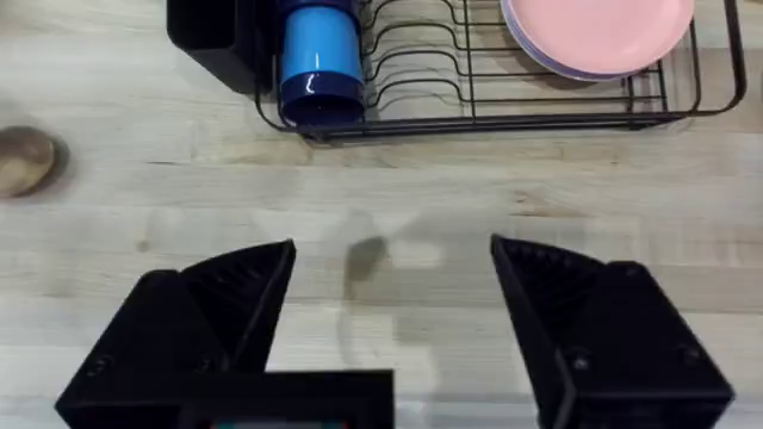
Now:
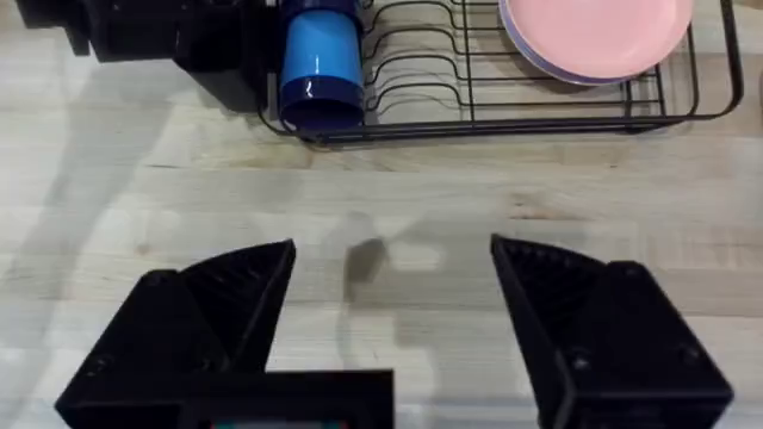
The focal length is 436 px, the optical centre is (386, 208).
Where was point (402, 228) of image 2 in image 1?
[402, 225]
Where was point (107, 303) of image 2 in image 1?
[107, 300]
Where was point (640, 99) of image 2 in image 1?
[642, 95]
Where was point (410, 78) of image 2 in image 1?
[411, 73]
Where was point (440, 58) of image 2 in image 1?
[441, 54]
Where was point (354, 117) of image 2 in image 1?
[355, 113]
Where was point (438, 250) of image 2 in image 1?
[438, 248]
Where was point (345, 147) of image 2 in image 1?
[345, 143]
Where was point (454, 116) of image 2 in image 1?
[455, 112]
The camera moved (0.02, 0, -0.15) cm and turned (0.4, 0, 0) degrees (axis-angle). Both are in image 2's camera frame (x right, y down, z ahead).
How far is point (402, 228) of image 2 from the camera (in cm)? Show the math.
Same point in image 1: (402, 225)
Lens distortion: small
Corrected for the turn = (402, 225) rotated by (-0.4, 0, 0) degrees = (402, 228)
Disparity in x = 402 - 402 = 0 px, too small to triangulate
Depth ~ 42.9 cm
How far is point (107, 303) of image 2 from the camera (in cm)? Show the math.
Same point in image 1: (107, 300)
Lens distortion: small
Corrected for the turn = (107, 300) rotated by (-0.4, 0, 0) degrees = (107, 303)
Disparity in x = 107 - 107 = 0 px, too small to triangulate
Depth ~ 42.6 cm
